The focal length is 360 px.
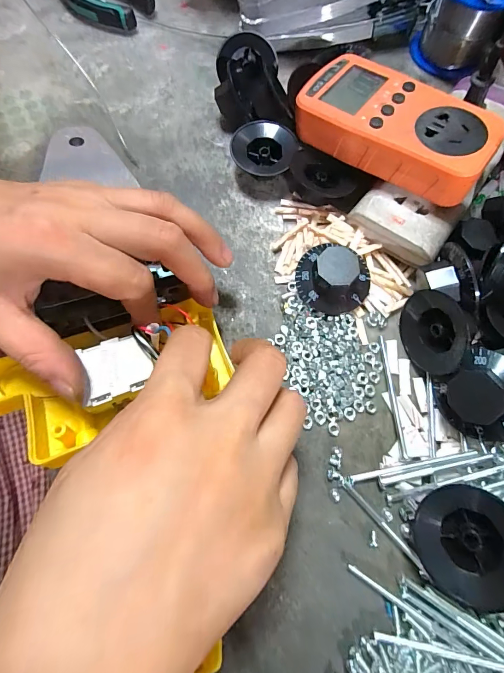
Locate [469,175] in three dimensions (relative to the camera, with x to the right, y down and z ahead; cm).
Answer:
(12.5, -9.3, 18.4)

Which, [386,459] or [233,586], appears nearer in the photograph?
[233,586]

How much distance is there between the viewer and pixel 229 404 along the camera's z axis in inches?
5.56

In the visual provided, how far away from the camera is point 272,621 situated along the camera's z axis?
20.2 centimetres

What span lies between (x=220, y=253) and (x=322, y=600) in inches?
7.31

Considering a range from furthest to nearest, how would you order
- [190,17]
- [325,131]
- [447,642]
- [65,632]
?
[190,17], [325,131], [447,642], [65,632]

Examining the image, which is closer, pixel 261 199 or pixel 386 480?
pixel 386 480

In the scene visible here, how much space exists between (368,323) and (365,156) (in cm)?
11.0

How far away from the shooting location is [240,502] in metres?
0.132

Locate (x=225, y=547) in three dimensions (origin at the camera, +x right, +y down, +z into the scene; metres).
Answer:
(-0.007, 0.064, 0.128)

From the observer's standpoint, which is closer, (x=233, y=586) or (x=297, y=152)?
(x=233, y=586)

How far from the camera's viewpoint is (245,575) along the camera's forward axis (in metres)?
0.133

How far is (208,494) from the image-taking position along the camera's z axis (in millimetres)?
127

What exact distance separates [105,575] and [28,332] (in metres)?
0.105

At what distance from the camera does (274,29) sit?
270 millimetres

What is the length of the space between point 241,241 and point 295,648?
0.733ft

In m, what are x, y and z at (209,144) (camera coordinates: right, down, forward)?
(-0.033, -0.155, 0.268)

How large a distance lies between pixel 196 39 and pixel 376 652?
1.460 feet

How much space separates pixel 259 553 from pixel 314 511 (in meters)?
0.087

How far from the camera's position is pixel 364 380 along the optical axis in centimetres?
22.2

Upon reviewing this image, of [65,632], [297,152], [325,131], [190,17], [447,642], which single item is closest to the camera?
[65,632]

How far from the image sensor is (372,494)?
21.4 cm

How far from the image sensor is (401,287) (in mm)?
234
